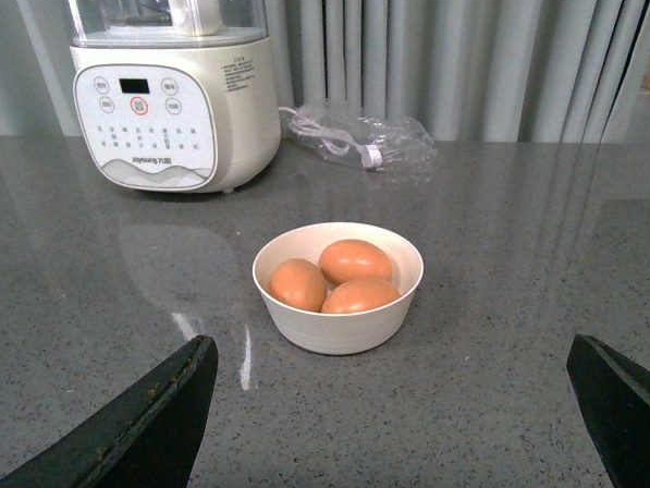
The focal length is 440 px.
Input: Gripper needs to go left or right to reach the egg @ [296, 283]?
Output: left
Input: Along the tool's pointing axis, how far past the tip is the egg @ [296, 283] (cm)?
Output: 16.9 centimetres
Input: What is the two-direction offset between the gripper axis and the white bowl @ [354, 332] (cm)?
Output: left: 0.5 centimetres, down: 11.1 centimetres
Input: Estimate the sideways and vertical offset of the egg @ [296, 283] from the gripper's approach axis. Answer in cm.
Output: left: 4.4 centimetres, down: 9.8 centimetres
